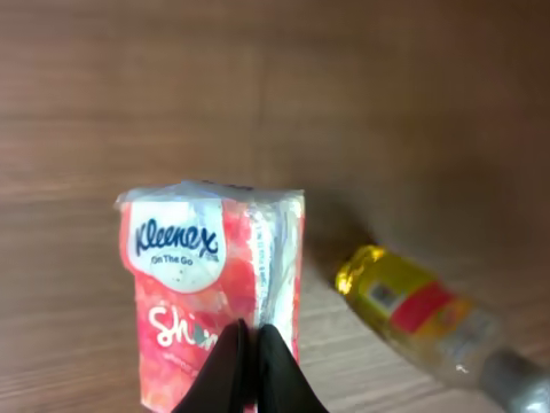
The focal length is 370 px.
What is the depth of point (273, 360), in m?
0.07
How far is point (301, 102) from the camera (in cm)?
28.4
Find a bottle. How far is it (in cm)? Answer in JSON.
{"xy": [441, 330], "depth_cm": 22.8}
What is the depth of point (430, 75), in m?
0.31
